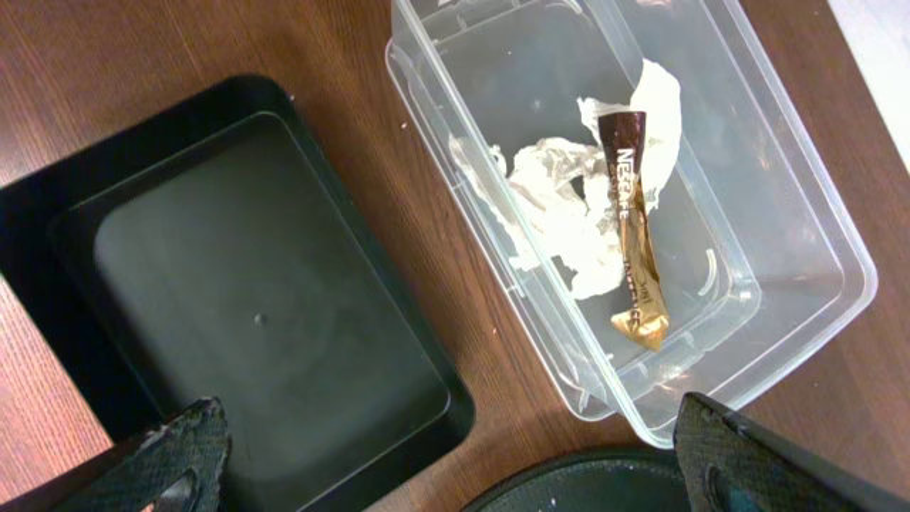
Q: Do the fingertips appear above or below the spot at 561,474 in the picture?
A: above
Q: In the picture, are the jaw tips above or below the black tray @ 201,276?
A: below
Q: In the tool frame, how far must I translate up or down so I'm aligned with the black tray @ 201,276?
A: down: 75 mm
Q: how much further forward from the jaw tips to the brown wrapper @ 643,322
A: 212 mm
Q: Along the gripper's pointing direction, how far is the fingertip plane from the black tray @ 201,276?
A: 200 mm
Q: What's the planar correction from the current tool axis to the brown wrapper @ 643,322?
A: right: 137 mm / down: 119 mm
